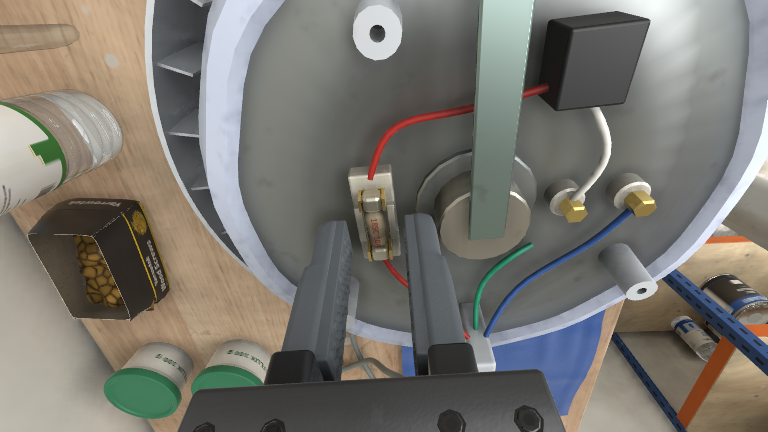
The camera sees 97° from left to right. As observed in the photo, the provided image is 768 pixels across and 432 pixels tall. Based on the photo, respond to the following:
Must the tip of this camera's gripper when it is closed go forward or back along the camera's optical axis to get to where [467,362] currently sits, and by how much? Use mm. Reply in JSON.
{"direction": "back", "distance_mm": 54}

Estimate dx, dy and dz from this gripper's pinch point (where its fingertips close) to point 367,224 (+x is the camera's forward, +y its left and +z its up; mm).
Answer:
(-2, 4, 4)

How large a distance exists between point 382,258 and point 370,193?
3.0 cm

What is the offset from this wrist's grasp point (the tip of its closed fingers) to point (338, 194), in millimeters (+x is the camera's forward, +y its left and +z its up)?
(8, 16, 15)

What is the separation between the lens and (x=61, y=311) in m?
0.380

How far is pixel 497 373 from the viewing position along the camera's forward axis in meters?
0.065

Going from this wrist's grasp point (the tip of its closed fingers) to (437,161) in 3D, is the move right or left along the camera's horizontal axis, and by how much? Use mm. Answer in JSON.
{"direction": "right", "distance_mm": 23}

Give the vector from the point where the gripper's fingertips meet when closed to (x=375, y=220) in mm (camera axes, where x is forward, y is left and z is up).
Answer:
(-4, 1, 5)

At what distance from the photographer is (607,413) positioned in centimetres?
117.7

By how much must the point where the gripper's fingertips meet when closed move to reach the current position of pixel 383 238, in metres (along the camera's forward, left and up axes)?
(0.002, -0.002, -0.002)

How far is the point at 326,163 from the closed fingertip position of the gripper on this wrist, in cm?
3.3

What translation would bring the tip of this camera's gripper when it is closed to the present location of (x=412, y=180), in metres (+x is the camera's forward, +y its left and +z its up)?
(0.004, -0.014, 0.021)

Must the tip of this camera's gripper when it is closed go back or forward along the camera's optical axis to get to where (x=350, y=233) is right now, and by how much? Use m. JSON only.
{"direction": "forward", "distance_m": 0.020}

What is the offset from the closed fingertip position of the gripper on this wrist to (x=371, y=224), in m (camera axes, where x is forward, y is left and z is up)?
(-0.003, 0.002, 0.004)

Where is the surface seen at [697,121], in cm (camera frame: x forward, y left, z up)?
(11.8, -10.9, 3.3)

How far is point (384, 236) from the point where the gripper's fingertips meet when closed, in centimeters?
0.4

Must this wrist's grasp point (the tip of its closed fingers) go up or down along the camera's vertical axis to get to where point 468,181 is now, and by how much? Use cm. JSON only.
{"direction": "up", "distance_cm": 1.9}

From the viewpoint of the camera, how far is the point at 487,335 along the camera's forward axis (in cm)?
16.0
